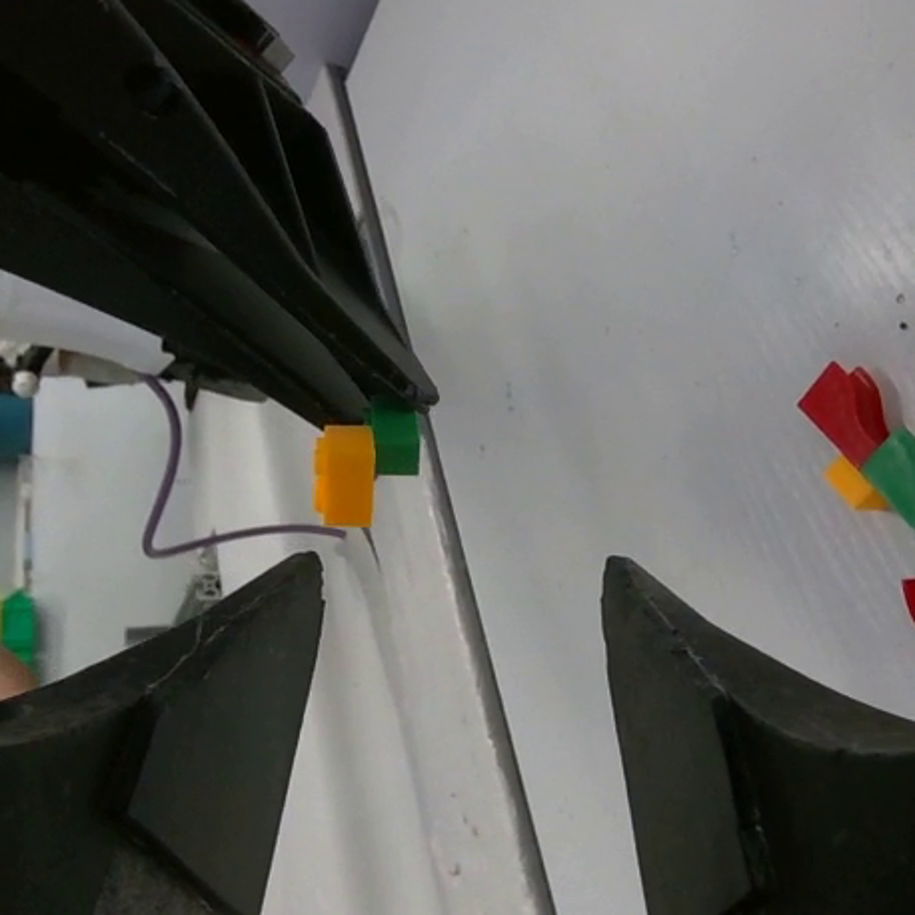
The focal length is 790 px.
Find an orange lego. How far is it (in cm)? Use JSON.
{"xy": [344, 450], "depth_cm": 15.0}
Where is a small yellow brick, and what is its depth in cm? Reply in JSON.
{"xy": [846, 478], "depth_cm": 24.8}
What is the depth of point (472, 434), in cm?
47.1
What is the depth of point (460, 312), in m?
0.490
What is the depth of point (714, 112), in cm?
32.0
